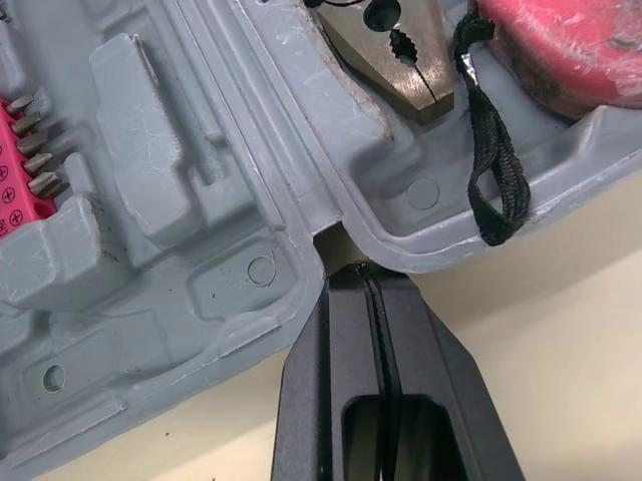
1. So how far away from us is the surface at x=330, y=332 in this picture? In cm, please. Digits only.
6.9
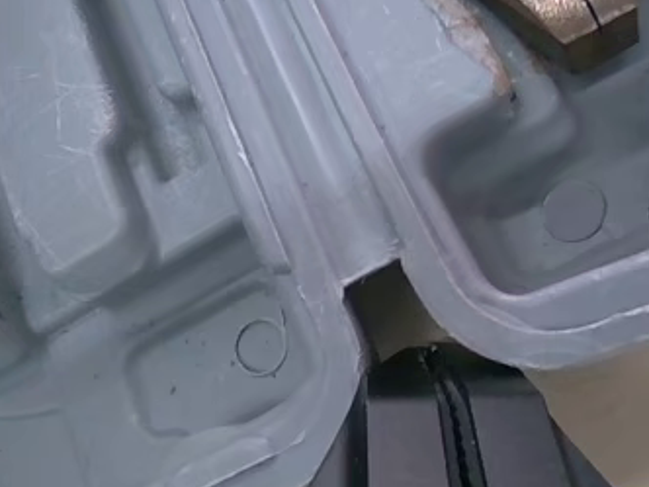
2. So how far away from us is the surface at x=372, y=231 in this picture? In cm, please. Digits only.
9.1
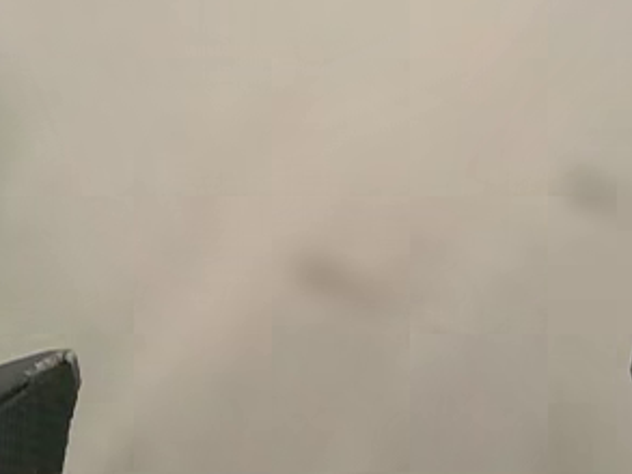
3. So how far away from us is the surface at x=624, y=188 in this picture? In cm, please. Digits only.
16.3
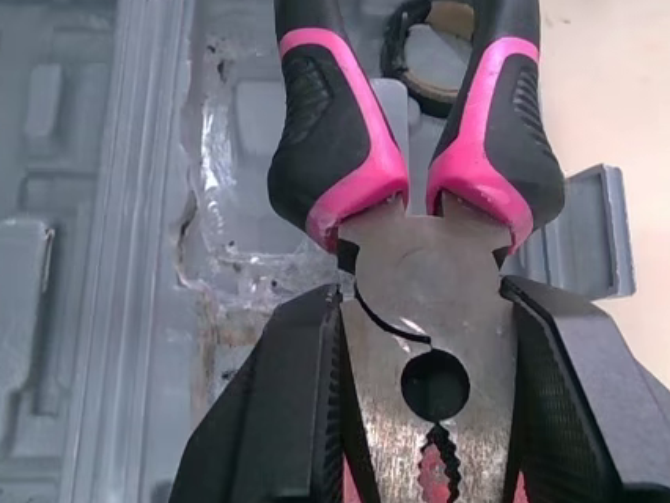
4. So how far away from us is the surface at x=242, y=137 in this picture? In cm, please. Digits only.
20.2
